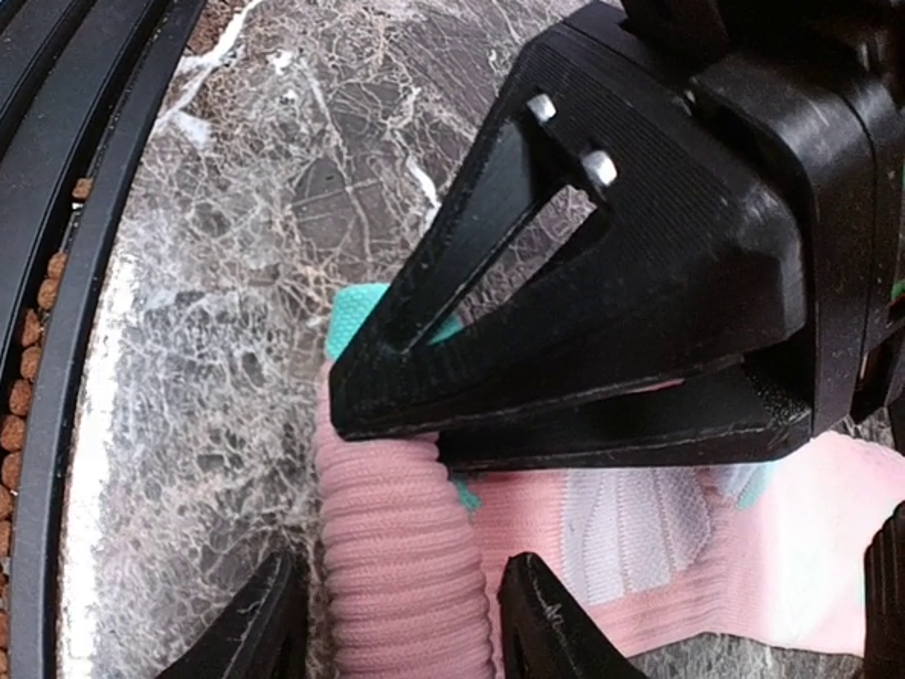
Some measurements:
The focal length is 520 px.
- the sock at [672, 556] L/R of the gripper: right
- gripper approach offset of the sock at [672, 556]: 1.3 centimetres
